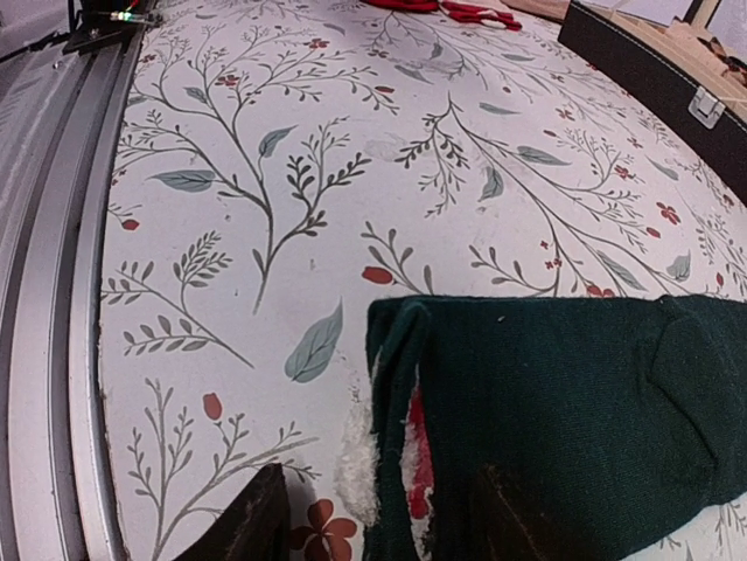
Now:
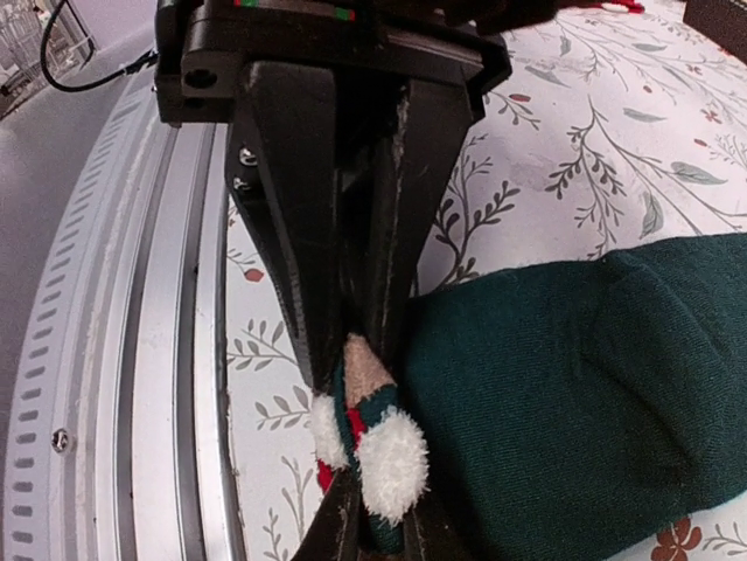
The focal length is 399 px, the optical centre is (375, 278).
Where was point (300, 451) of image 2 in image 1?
[162, 372]
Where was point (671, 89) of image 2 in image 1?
[530, 91]
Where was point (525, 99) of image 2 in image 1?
[389, 91]
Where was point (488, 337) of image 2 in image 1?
moved
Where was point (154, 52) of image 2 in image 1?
[59, 31]
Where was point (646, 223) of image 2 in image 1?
[485, 190]
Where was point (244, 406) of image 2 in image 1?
[114, 335]
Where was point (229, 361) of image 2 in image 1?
[102, 298]
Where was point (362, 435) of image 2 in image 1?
moved
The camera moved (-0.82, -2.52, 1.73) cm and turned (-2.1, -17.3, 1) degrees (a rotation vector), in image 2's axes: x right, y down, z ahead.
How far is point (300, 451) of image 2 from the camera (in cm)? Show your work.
In image 1: (162, 372)
Lens distortion: too large to triangulate
Depth ≈ 10.9 cm
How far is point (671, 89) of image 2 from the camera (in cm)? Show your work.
In image 1: (530, 91)
Lens distortion: too large to triangulate
Depth ≈ 17.4 cm
